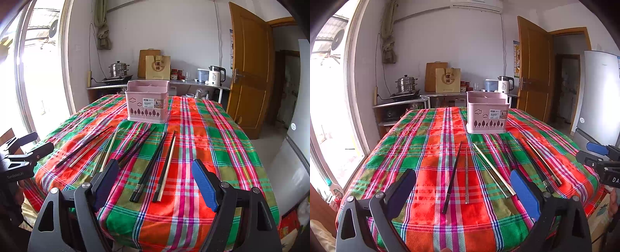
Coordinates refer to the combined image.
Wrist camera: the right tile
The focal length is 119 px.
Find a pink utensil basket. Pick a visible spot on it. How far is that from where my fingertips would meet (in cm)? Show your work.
Where the fingertips would meet: at (463, 166), depth ≈ 13.1 cm
Pink utensil basket: at (487, 112), depth ≈ 39.9 cm
Ahead = object depth - fingertip depth = 39.9 - 13.1 = 26.8 cm
Right of the fingertips ≈ 8.2 cm
Down from the fingertips ≈ -11.4 cm
Straight-line distance = sqrt(ahead^2 + right^2 + down^2) = sqrt(26.8^2 + 8.2^2 + (-11.4)^2) = 30.3 cm
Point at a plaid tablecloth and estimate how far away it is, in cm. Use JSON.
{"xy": [430, 139], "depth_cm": 38.0}
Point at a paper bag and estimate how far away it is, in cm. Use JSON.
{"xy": [448, 80], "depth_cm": 137.8}
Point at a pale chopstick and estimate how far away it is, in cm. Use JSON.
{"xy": [493, 167], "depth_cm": 26.1}
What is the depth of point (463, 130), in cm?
45.2
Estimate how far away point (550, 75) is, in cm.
136.6
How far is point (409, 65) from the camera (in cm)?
141.8
